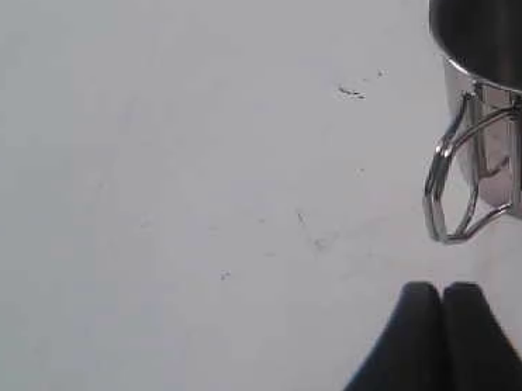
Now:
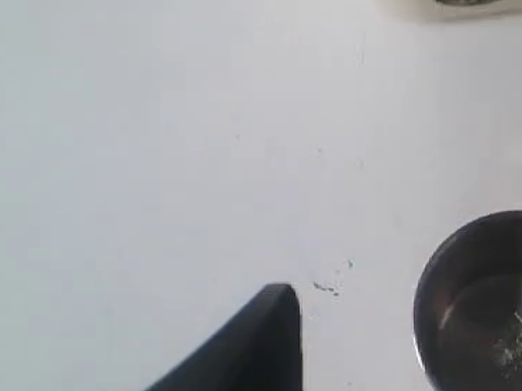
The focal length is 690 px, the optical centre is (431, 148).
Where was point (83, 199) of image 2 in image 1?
[119, 10]
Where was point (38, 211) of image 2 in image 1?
[74, 18]
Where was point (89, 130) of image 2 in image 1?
out of view
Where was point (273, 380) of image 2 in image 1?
on the gripper
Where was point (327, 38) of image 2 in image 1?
out of view
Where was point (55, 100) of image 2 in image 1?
out of view
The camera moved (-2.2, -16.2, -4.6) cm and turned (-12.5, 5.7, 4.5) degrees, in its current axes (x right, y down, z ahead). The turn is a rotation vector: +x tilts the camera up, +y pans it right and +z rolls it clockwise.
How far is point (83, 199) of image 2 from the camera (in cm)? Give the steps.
Same point in image 1: (119, 10)
Lens distortion: small
Without the rotation = (119, 10) rotated by (12.5, -5.7, -4.5) degrees = (-12, -137)
Parallax in y = -137 − 199 = -336 px
Pixels from centre = -137 − 148 = -285 px
Depth = (focal length × move down − pixels from centre × move ahead) ÷ parallax = (690 × (-16.2) − (-285) × (-4.6)) ÷ (-336) = (-11178 − 1311) ÷ (-336) = -12489 ÷ (-336) = 37.2 cm
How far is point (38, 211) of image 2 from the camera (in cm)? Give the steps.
Same point in image 1: (74, 18)
Lens distortion: too large to triangulate
Depth by eye ≈ 37.2 cm
